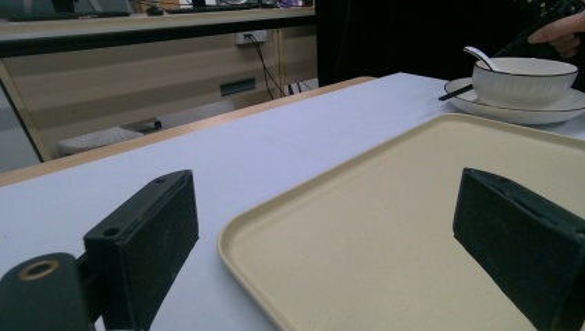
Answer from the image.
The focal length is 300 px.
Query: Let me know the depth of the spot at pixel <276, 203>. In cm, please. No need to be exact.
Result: Maybe 26 cm.
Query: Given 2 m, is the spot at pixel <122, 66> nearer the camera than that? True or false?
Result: True
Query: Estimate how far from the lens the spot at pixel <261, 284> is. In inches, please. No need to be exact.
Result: 8 in from the camera.
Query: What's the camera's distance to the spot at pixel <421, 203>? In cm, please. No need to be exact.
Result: Approximately 26 cm.
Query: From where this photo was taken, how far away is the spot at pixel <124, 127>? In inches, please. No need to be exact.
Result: 51 in.
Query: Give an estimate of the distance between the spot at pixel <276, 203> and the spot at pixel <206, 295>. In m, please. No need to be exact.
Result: About 0.09 m.
